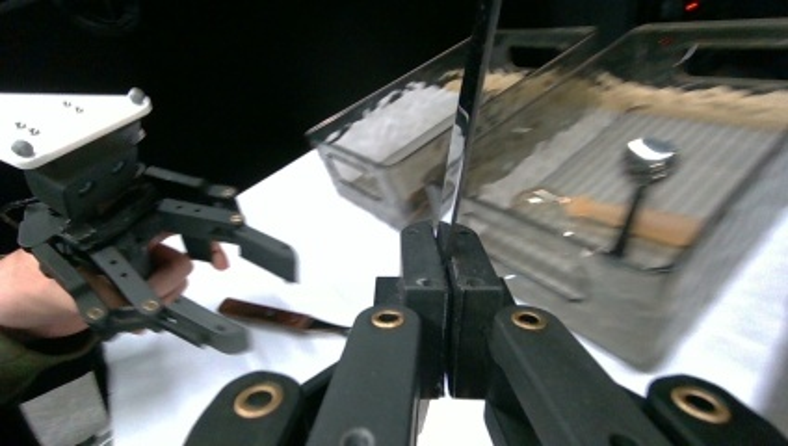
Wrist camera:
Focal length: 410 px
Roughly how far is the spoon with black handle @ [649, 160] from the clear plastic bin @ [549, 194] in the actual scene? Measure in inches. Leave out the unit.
3.0
